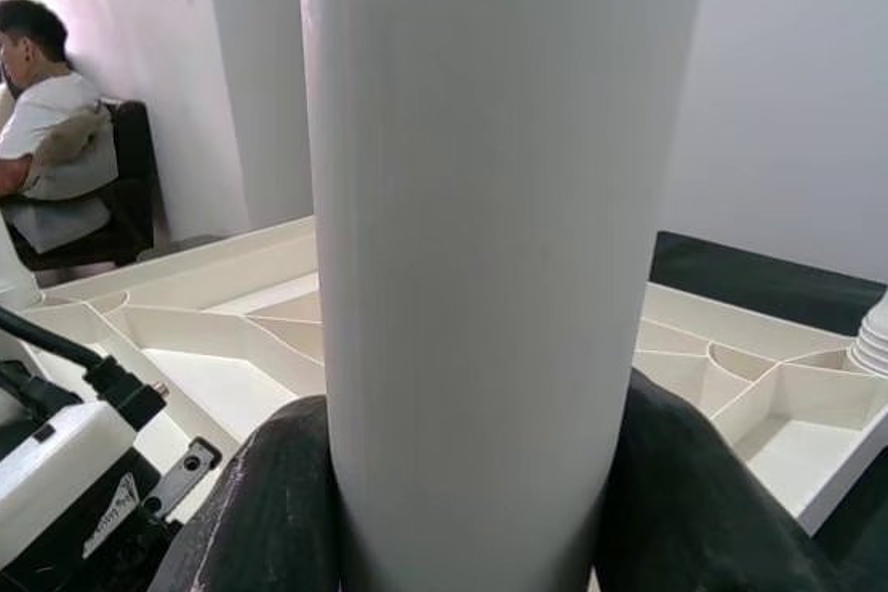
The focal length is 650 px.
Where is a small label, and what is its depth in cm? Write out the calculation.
Position in the image: (125, 498)
Endpoints: (96, 550), (134, 483)
Size in pixels = √((134 − 96)² + (550 − 483)²) = 77 px
Physical size ≈ 2.3 cm
Distance from the camera = focal length × physical size / size in pixels = 650 × 2.3 / 77 = 19.4 cm
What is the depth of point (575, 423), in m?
0.064
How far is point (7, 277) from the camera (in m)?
0.507
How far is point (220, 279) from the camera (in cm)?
62.0
